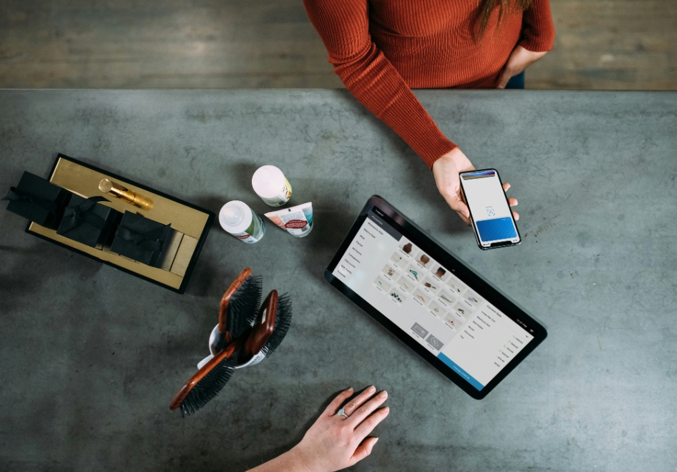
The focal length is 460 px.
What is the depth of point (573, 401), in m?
0.851
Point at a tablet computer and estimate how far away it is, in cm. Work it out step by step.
Position in the image: (432, 301)
Edges: (348, 233), (515, 366)
Size in the image = √((515 − 348)² + (366 − 233)²) = 213 px
Actual size ≈ 36.7 cm
Depth = focal length × actual size ÷ size in the image = 460 × 36.7 ÷ 213 = 79.3 cm
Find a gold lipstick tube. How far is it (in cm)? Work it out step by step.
Position in the image: (125, 194)
Edges: (99, 182), (152, 206)
Size in the image = √((152 − 99)² + (206 − 182)²) = 58 px
Actual size ≈ 11.1 cm
Depth = focal length × actual size ÷ size in the image = 460 × 11.1 ÷ 58 = 88.0 cm
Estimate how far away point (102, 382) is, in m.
0.900
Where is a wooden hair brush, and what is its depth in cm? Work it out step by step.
Position in the image: (238, 307)
Edges: (219, 351), (251, 270)
Size in the image = √((251 − 219)² + (351 − 270)²) = 87 px
Actual size ≈ 14.6 cm
Depth = focal length × actual size ÷ size in the image = 460 × 14.6 ÷ 87 = 77.2 cm
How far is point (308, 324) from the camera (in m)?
0.896
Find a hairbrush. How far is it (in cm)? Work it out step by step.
Position in the image: (208, 379)
Edges: (175, 409), (248, 332)
Size in the image = √((248 − 175)² + (409 − 332)²) = 106 px
Actual size ≈ 16.5 cm
Depth = focal length × actual size ÷ size in the image = 460 × 16.5 ÷ 106 = 71.6 cm
